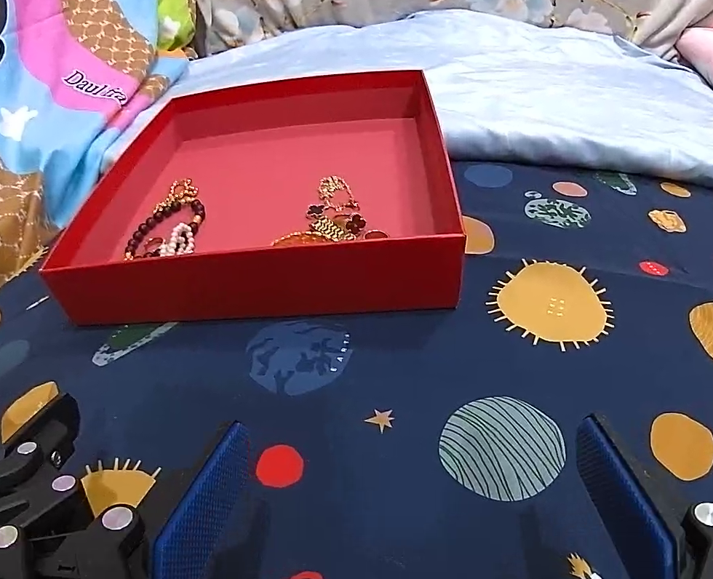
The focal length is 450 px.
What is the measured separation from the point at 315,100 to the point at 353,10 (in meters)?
0.841

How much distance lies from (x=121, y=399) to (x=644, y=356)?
10.30 inches

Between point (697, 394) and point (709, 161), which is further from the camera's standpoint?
point (709, 161)

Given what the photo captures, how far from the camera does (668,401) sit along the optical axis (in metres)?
0.165

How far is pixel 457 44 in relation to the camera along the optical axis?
2.835 ft

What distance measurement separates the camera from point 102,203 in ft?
0.944

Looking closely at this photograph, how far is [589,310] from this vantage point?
220mm

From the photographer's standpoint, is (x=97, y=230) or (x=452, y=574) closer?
(x=452, y=574)

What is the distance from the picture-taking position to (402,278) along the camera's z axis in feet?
0.714

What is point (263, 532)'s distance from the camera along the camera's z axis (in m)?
0.145

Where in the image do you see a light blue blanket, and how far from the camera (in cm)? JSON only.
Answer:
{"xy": [595, 106], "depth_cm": 47.1}

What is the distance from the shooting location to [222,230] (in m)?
0.303

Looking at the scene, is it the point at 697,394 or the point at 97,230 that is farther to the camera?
the point at 97,230

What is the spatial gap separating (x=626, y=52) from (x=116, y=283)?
1.204 m

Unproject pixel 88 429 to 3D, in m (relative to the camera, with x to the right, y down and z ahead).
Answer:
(-0.133, 0.066, 0.184)

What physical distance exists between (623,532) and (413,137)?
35.6 cm

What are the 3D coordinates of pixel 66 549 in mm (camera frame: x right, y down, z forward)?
(-57, 48, 62)

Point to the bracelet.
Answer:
[166,233]

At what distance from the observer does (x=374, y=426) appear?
0.179 m
